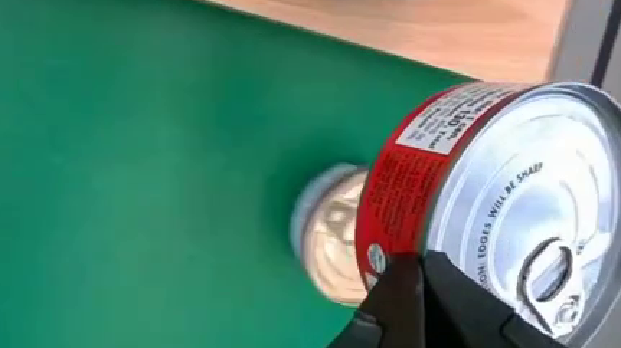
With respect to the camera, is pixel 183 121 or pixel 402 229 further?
pixel 183 121

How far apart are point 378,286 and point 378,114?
22.9 cm

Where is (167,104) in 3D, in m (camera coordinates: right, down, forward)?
(-0.073, -0.036, 0.255)

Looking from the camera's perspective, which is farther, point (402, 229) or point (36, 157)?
point (36, 157)

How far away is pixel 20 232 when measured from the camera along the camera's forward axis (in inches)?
9.63

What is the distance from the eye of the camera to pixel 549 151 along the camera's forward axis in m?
0.123

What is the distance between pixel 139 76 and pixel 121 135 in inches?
1.22

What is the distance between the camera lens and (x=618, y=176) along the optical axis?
135mm

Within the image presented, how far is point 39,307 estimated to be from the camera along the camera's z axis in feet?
0.839

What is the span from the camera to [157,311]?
28.0cm

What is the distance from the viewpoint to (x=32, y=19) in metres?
0.226

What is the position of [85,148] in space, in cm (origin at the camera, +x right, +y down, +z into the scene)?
(-11.0, -1.2, 24.6)

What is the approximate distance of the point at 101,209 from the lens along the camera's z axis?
25.6cm

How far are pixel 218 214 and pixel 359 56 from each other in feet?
0.417

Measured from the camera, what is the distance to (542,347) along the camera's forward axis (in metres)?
0.059

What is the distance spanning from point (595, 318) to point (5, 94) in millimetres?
260

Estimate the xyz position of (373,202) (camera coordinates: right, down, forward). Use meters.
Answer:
(0.018, 0.008, 0.126)

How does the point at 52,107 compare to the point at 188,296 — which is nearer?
the point at 52,107

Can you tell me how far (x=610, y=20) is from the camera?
154.4 centimetres

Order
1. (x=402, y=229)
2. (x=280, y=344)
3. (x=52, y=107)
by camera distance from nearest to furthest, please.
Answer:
1. (x=402, y=229)
2. (x=52, y=107)
3. (x=280, y=344)

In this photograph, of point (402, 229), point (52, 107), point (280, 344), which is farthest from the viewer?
point (280, 344)

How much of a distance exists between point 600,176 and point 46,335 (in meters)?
0.274

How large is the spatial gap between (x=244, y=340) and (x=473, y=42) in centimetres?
23.4
